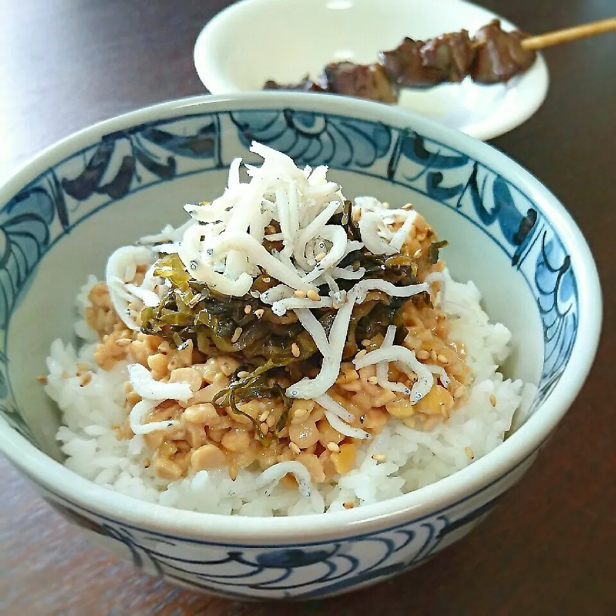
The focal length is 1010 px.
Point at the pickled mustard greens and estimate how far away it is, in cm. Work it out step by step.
Pixel: (269, 328)
Endpoints: (144, 331), (426, 292)
Span in the image = √((426 - 144)² + (331 - 292)²) = 285 px
True span ≈ 6.0 cm
Distance = focal length · true span / span in the image = 1010 · 6.0 / 285 = 21.3 cm
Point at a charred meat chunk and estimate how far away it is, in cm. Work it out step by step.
Pixel: (430, 60)
Endpoints: (385, 68), (473, 52)
Span in the image = √((473 - 385)² + (68 - 52)²) = 89 px
True span ≈ 3.0 cm
Distance = focal length · true span / span in the image = 1010 · 3.0 / 89 = 34.0 cm
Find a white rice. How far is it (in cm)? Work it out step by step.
Pixel: (242, 494)
Endpoints: (61, 440), (511, 417)
Span in the image = √((511 - 61)² + (440 - 417)²) = 451 px
True span ≈ 9.6 cm
Distance = focal length · true span / span in the image = 1010 · 9.6 / 451 = 21.5 cm
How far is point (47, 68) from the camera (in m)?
0.37
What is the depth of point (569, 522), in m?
0.22
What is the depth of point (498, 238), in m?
0.23
